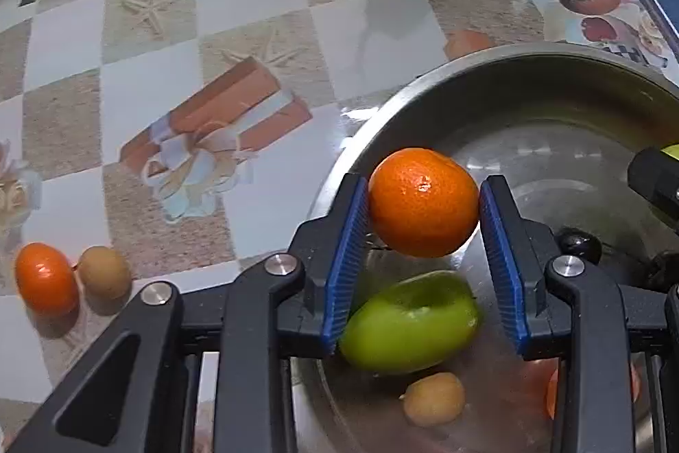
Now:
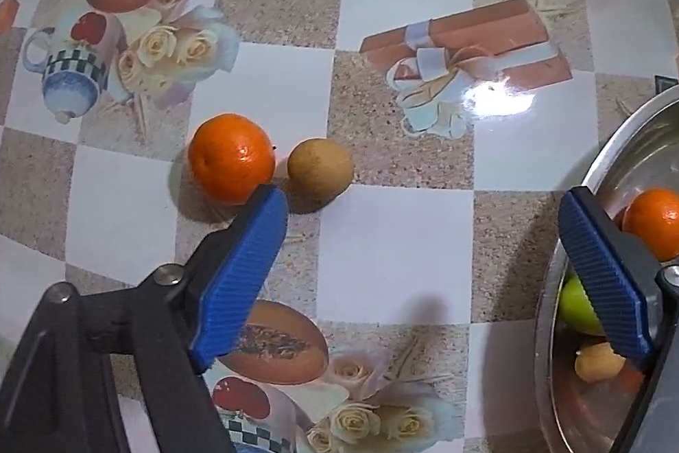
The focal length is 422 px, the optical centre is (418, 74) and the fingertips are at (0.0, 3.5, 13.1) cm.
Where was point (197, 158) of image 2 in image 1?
[19, 285]
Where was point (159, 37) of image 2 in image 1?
out of view
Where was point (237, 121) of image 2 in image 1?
[35, 247]
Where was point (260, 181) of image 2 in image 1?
[64, 293]
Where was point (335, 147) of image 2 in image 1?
[107, 250]
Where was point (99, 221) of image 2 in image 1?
out of view
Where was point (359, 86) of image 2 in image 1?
[124, 191]
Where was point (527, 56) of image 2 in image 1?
[261, 112]
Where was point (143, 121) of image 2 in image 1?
[0, 266]
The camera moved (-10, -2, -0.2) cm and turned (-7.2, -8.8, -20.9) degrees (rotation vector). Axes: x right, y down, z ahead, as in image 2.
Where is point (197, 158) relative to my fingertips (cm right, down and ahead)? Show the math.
Match in image 1: (19, 285)
Lens distortion: too large to triangulate
Depth ≈ 14.6 cm
Right of the camera ≈ -8.6 cm
Down from the camera ≈ 3.3 cm
From the fingertips = (right, down, depth) - fingertips = (-8.6, 3.3, 14.6) - (0.0, 3.5, 13.1) = (-8.6, -0.2, 1.5) cm
Would the fingertips close on that exact spot? no
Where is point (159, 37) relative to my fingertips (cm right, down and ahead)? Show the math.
Match in image 1: out of view, so can't triangulate
Depth ≈ 18.6 cm
Right of the camera ≈ -13.3 cm
Down from the camera ≈ -1.9 cm
From the fingertips = (right, down, depth) - fingertips = (-13.3, -1.9, 18.6) - (0.0, 3.5, 13.1) = (-13.3, -5.4, 5.5) cm
Would the fingertips close on that exact spot? no
